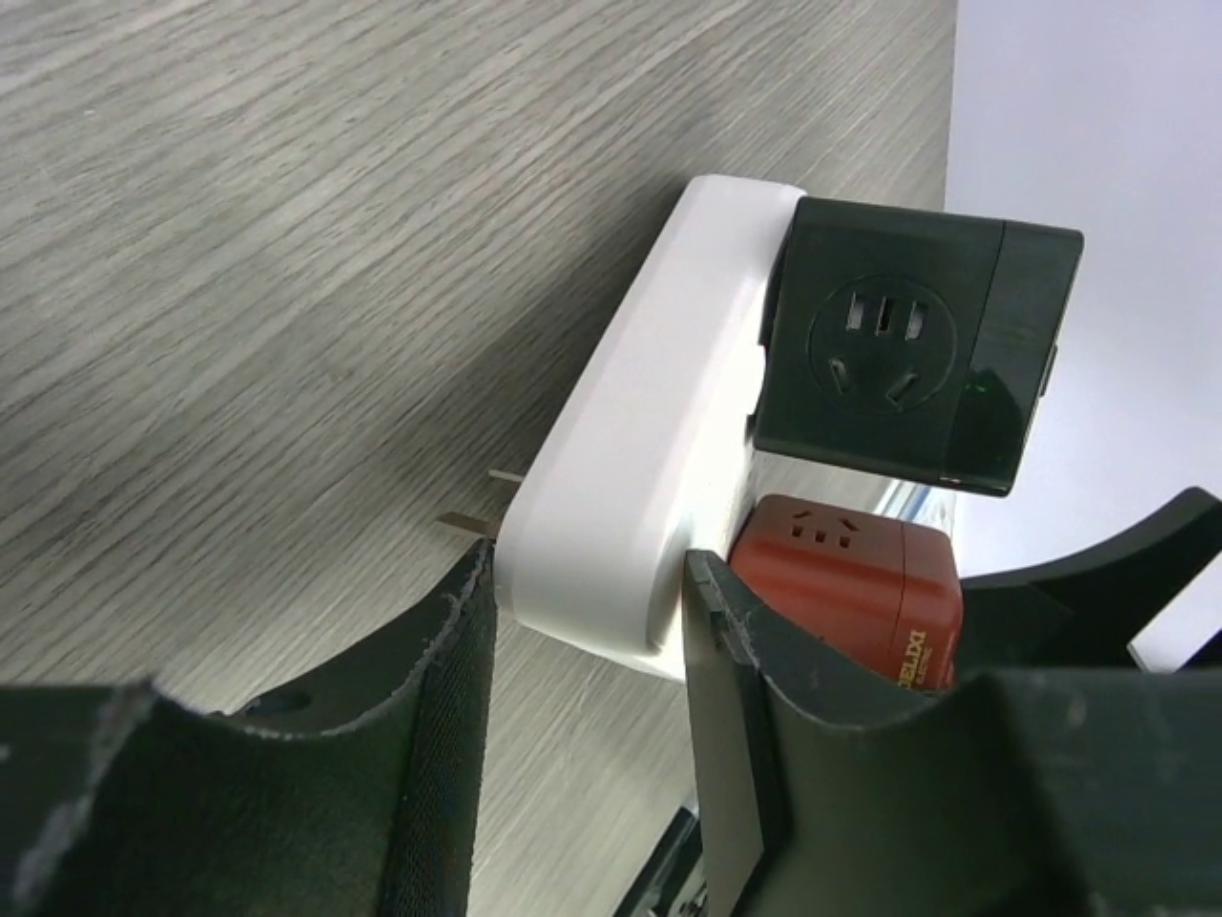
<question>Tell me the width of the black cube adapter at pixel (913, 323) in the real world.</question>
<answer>0.06 meters</answer>
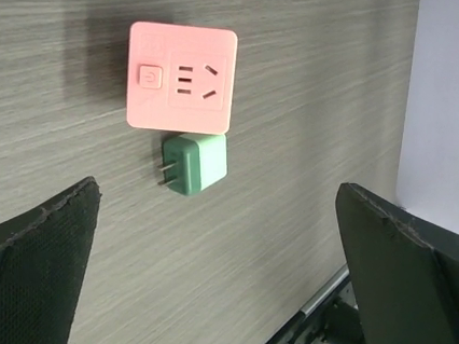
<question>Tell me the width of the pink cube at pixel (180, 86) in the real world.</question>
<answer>0.06 meters</answer>
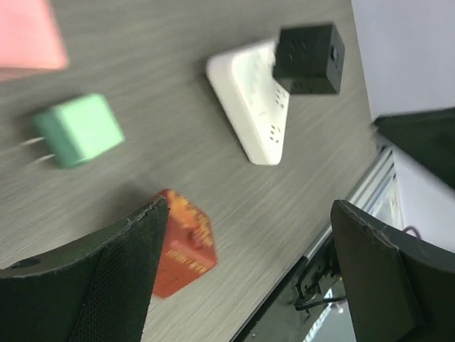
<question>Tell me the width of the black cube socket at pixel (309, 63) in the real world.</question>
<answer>0.07 meters</answer>
